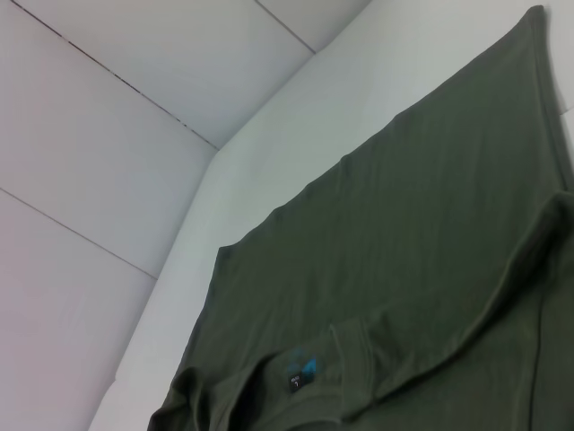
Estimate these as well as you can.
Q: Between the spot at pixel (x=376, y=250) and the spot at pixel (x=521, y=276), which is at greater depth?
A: the spot at pixel (x=376, y=250)
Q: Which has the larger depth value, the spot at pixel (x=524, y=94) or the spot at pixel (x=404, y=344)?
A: the spot at pixel (x=524, y=94)
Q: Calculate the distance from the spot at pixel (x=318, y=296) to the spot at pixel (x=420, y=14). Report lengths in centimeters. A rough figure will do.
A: 42 centimetres
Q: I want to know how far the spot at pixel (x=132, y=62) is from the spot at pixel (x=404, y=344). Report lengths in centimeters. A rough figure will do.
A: 101 centimetres
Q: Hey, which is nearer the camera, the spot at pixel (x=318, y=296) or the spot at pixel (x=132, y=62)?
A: the spot at pixel (x=318, y=296)
